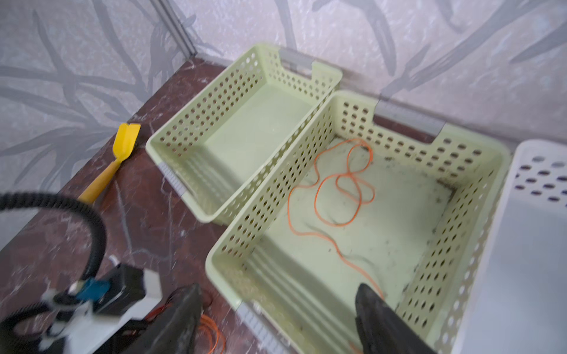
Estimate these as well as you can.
From the camera's view, to sweep the marble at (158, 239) away from the gripper, do you sweep to the right?
Answer: No
Suppose the marble stays put and the gripper edges right from the camera's view. Does the gap between them shrink?
Answer: No
